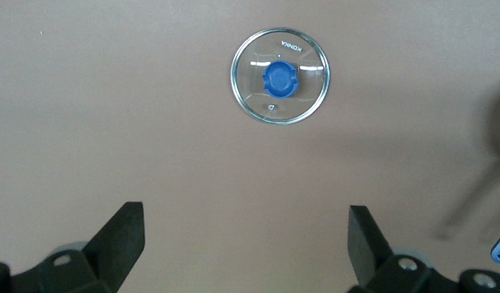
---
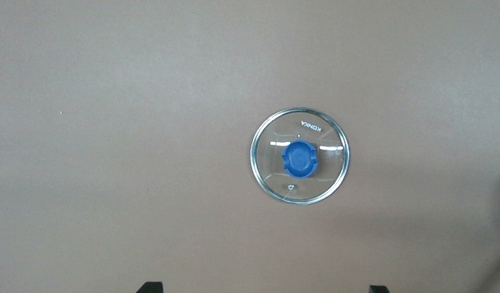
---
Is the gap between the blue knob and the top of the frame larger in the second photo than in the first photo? yes
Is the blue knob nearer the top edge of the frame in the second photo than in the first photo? no
